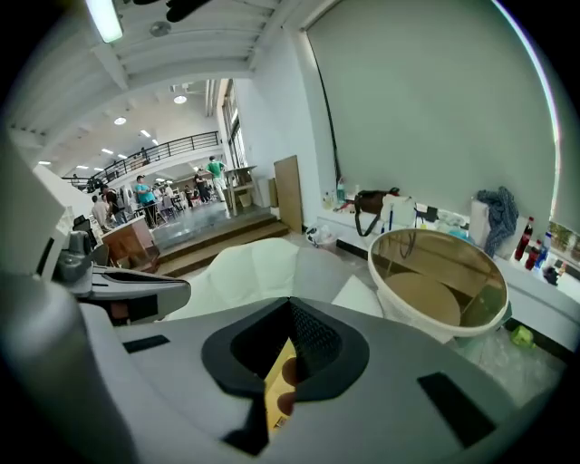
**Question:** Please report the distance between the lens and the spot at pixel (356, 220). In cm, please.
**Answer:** About 100.7 cm

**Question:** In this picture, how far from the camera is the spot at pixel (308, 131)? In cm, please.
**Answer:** About 110.5 cm

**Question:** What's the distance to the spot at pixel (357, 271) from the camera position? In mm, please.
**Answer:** About 978 mm

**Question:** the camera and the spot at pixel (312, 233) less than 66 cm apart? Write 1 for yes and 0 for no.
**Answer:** 0

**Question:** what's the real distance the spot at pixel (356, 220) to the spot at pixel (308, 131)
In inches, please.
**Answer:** About 36.1 in

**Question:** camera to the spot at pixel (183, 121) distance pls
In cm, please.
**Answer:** About 378.2 cm

